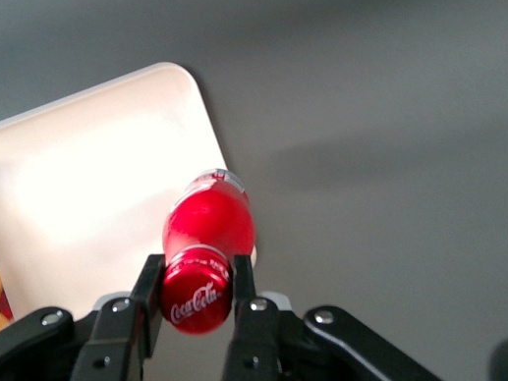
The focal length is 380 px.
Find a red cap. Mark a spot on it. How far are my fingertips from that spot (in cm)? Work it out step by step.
Where the fingertips would meet: pixel (193, 276), depth ≈ 15.5 cm
Red cap: pixel (197, 293), depth ≈ 13.3 cm
Forward = object depth - fingertip depth = 13.3 - 15.5 = -2.2 cm
Right of the fingertips ≈ 0.2 cm
Down from the fingertips ≈ -0.1 cm
Distance = √(forward² + right² + down²) = √((-2.2)² + 0.2² + (-0.1)²) = 2.2 cm
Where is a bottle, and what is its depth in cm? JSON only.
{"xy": [209, 228], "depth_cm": 17.2}
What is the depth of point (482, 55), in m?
0.41
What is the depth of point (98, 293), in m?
0.46
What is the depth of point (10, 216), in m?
0.44
